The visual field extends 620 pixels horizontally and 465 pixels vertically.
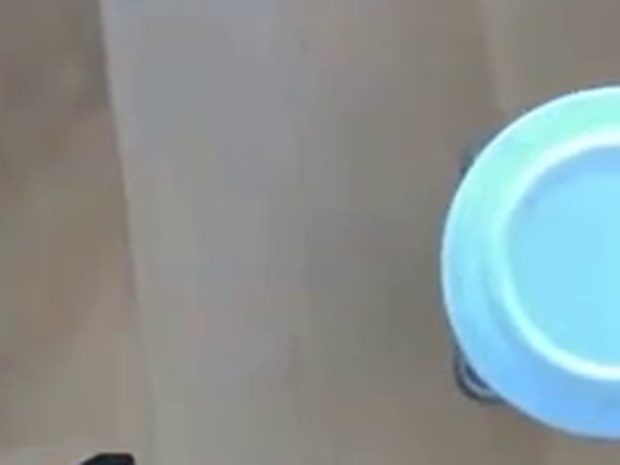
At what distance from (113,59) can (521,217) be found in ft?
0.504

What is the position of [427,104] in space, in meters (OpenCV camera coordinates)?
(0.028, -0.030, 0.239)

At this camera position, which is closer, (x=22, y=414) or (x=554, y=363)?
(x=554, y=363)

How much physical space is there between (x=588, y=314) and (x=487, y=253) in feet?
0.048

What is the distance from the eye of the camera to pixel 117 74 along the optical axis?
0.252 m

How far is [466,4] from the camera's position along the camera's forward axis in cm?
23.9

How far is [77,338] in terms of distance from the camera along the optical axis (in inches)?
9.75

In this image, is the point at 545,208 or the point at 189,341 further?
the point at 189,341

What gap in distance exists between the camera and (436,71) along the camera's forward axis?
0.239 m

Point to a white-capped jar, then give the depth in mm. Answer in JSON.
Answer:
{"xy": [618, 262], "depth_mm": 123}

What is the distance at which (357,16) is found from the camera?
0.798 ft

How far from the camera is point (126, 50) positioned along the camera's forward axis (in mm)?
252

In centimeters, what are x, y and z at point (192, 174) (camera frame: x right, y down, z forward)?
(-2.9, -1.4, 24.6)

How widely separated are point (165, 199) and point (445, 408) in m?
0.086

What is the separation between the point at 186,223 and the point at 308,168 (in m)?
0.033

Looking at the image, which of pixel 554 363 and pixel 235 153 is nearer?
pixel 554 363

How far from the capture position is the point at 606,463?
0.224 metres

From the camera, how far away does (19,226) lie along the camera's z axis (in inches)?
9.95
